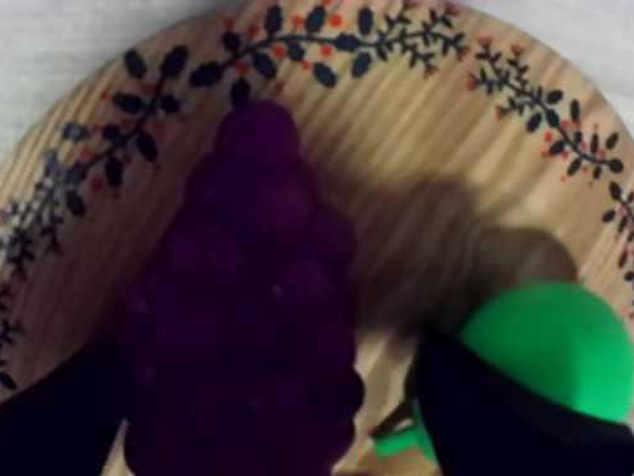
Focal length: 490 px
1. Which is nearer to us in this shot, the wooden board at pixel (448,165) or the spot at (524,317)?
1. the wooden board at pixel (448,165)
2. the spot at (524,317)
2
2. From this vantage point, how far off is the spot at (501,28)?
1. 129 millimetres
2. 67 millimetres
1
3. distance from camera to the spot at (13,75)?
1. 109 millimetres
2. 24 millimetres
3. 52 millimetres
1
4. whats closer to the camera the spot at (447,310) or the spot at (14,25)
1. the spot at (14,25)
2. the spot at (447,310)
1
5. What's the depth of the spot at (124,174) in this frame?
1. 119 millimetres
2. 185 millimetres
1
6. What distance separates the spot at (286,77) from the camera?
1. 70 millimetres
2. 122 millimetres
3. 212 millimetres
2
